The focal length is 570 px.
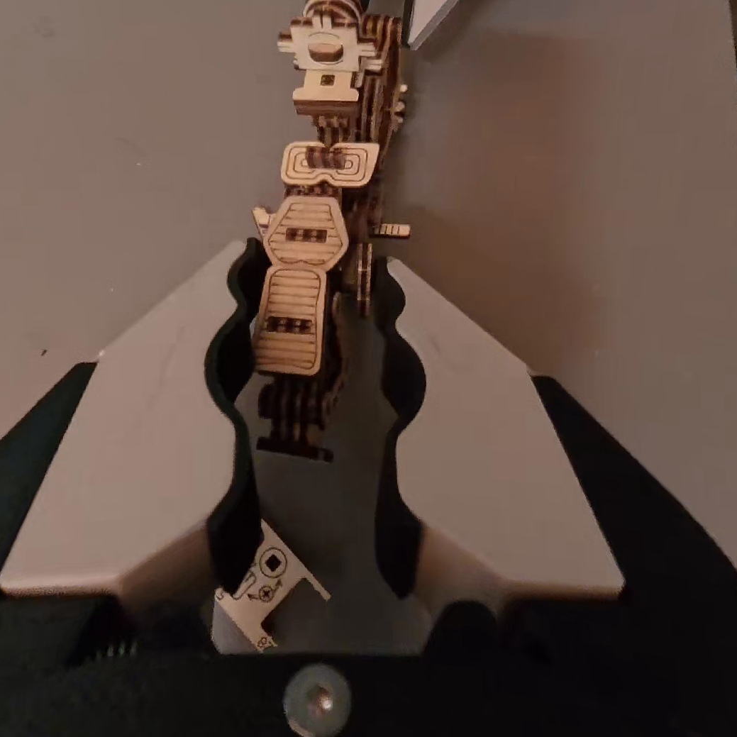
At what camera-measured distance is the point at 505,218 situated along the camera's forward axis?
195 millimetres

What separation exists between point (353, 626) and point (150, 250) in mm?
123

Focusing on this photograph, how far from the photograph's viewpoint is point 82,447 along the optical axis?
0.258 ft

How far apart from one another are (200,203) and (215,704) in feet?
0.509

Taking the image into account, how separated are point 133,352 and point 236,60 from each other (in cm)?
14.3

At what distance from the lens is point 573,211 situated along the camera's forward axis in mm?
200

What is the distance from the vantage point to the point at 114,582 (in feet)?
0.211

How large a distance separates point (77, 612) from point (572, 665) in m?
0.051

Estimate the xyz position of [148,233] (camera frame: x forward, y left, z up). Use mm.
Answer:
(171, 70, 43)

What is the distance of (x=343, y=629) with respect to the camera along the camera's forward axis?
158 mm

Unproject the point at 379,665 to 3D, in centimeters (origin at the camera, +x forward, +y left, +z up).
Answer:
(5.6, -0.1, -2.7)

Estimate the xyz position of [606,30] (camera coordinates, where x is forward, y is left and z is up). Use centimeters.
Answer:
(22.1, -9.3, 13.6)

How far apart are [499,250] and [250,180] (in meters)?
0.086

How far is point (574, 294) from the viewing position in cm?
19.3

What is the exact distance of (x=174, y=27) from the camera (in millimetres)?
189

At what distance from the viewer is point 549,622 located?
0.065 metres

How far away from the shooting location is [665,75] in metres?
0.221
